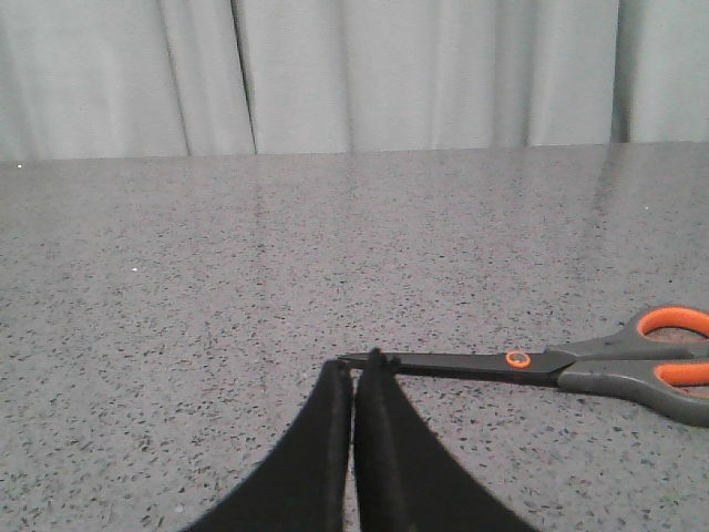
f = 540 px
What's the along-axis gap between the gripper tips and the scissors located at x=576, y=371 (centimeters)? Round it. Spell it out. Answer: Eleven centimetres
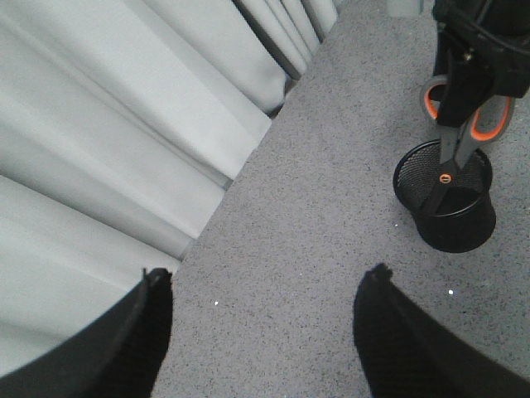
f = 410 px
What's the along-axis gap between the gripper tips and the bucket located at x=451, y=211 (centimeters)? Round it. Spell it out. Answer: Twenty-four centimetres
